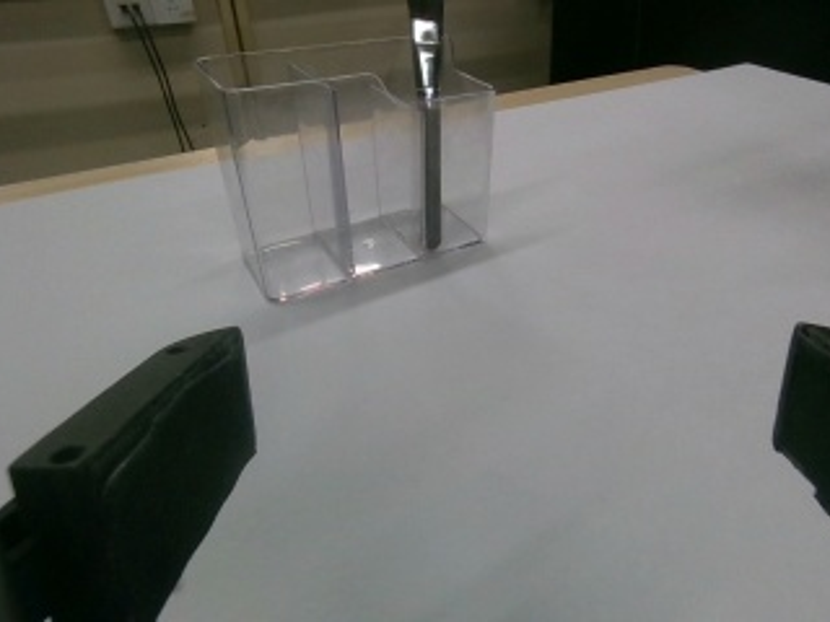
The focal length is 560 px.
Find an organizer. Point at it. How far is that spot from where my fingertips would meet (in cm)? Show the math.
Where the fingertips would meet: at (505, 348), depth ≈ 11.4 cm
Organizer: at (317, 115), depth ≈ 23.3 cm
Forward = object depth - fingertip depth = 23.3 - 11.4 = 11.9 cm
Right of the fingertips ≈ -6.7 cm
Down from the fingertips ≈ -8.9 cm
Straight-line distance = √(forward² + right² + down²) = √(11.9² + (-6.7)² + (-8.9)²) = 16.3 cm
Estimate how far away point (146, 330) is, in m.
0.256
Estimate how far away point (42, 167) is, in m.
1.216
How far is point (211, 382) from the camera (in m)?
0.077
